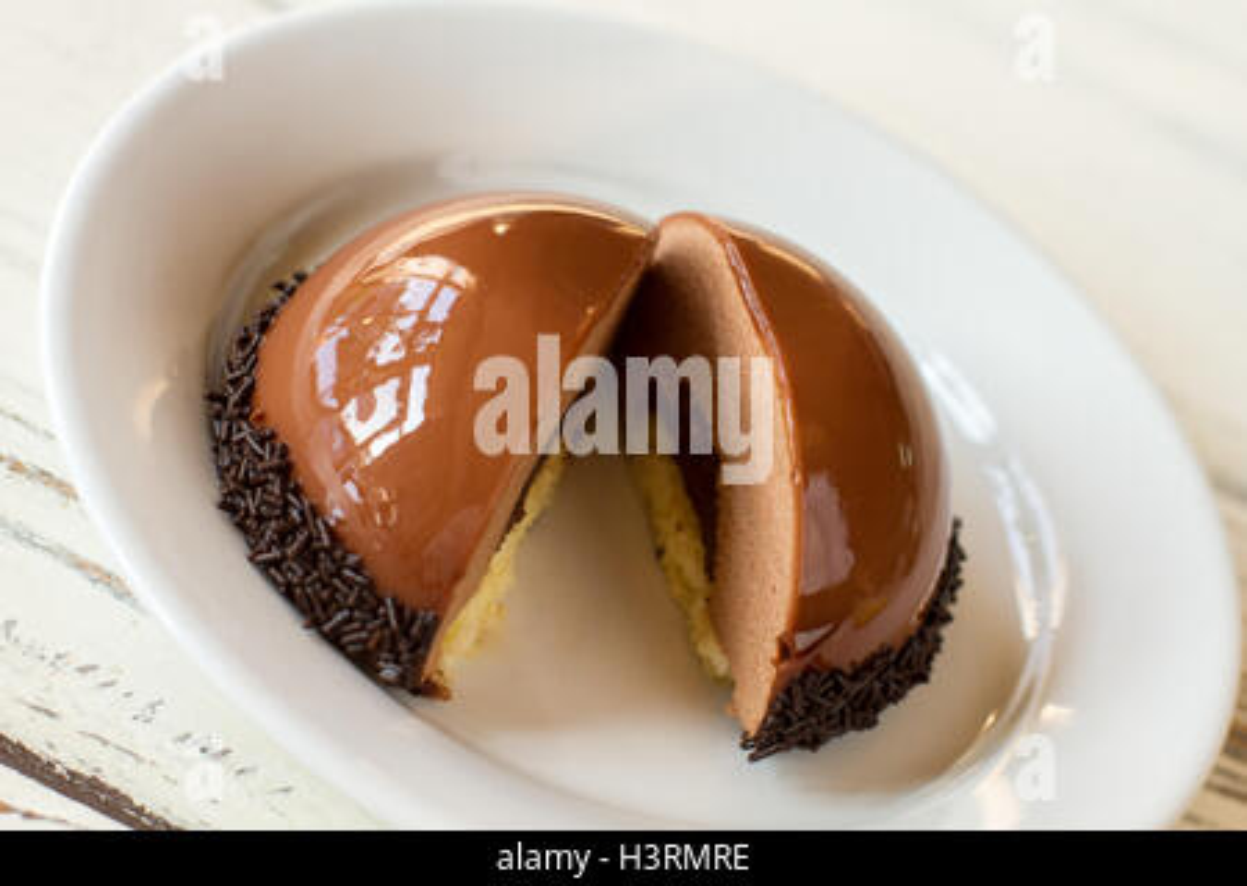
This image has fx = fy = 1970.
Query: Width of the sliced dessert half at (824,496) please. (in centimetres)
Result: 3.3 cm.
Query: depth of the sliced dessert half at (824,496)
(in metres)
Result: 0.216 m.
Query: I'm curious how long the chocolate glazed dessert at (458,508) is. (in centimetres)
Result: 8.2 cm.
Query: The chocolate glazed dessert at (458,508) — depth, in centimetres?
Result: 21.1 cm.
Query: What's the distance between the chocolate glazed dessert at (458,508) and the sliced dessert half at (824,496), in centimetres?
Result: 4.0 cm.
